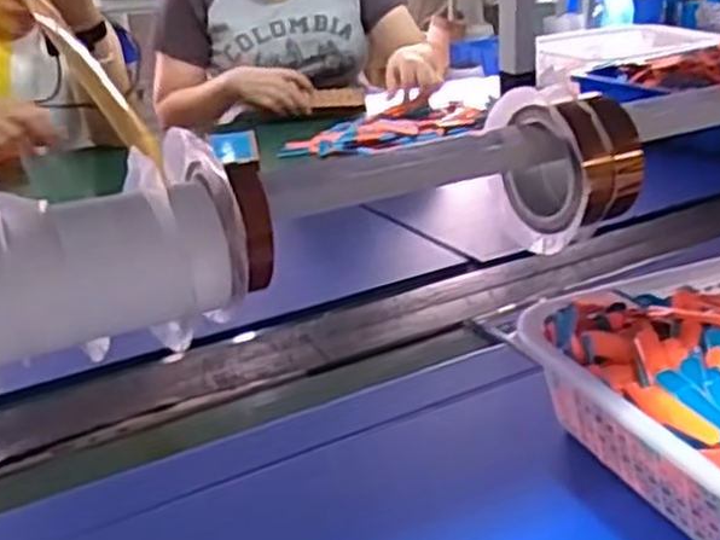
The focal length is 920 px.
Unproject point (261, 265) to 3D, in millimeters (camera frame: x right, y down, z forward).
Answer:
(-58, -2, 554)

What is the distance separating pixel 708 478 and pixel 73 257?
36.3 centimetres

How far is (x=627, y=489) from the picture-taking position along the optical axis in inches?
21.95

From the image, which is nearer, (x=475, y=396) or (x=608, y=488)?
(x=608, y=488)

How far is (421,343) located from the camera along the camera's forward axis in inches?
30.40

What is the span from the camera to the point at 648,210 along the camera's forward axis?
3.346ft

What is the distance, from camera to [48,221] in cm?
52.9

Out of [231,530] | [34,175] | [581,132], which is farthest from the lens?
[34,175]

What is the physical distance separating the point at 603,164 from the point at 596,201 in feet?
0.086

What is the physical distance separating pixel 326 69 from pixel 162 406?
3.227ft

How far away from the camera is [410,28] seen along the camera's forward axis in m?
1.601

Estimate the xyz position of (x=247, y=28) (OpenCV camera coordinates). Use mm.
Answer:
(-182, -396, 1546)

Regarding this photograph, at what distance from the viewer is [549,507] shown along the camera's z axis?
1.820 ft

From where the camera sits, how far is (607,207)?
2.171 feet

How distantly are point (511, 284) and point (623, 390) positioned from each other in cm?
34.6

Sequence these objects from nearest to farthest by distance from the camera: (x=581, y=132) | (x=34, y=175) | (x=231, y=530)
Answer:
(x=231, y=530) < (x=581, y=132) < (x=34, y=175)

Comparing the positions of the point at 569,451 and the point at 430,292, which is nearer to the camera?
the point at 569,451

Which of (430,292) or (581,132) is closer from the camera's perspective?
(581,132)

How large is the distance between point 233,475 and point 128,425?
0.376ft

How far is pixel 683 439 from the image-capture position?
1.577 feet

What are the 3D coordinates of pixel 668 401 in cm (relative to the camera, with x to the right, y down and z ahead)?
(17.8, 7.6, 51.1)

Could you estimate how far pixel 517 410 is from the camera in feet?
2.177

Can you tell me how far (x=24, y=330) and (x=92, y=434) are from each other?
17.9 centimetres
